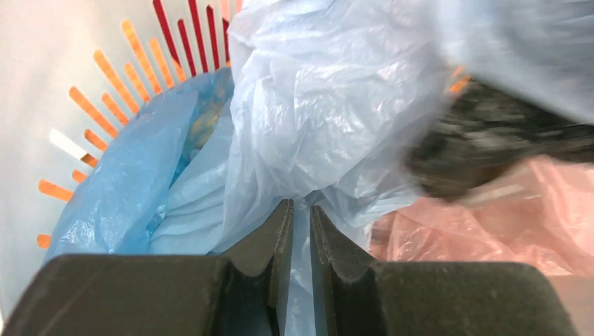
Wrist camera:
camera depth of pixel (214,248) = 17 centimetres
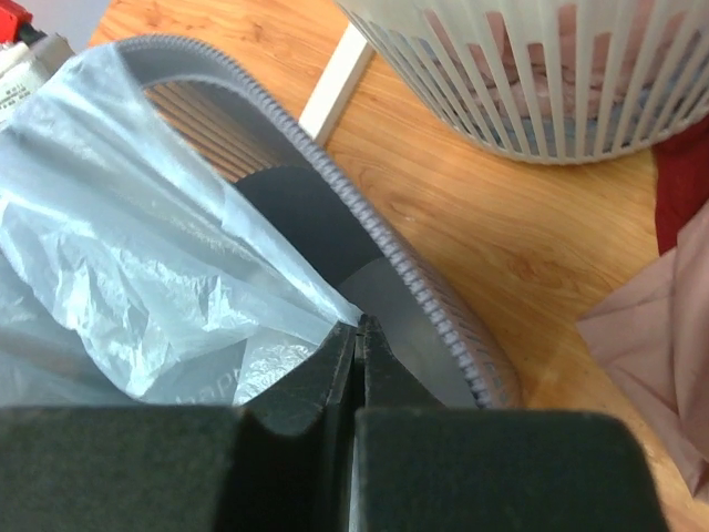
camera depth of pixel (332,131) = 50 centimetres
